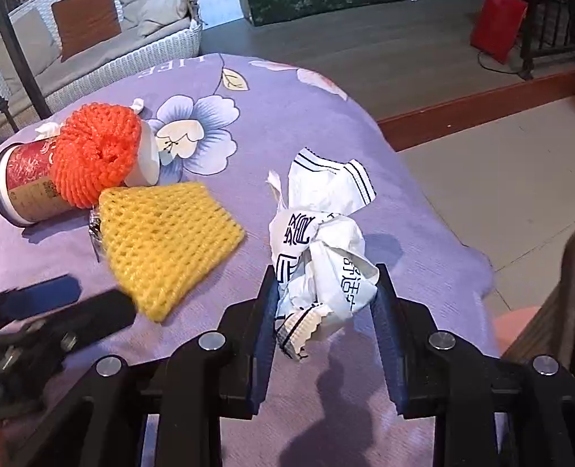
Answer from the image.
So how far away from us is the crumpled white paper wrapper at pixel (321, 243) in this picture? (Unit: centimeters)
Approx. 11.2 centimeters.
which one is more distant pixel (568, 390) or pixel (115, 186)
Pixel (115, 186).
In terms of distance to the camera, which is greater: pixel (520, 389) or pixel (504, 124)?
Pixel (504, 124).
